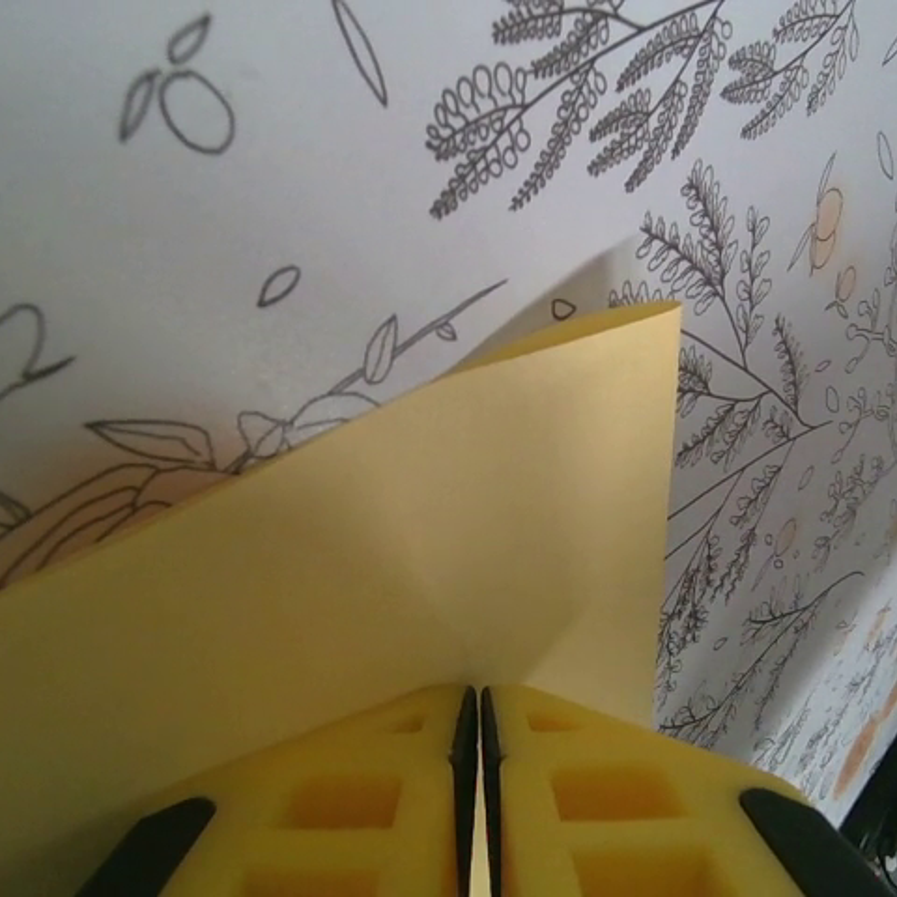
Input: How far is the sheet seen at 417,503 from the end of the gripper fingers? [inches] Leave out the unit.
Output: 1.4
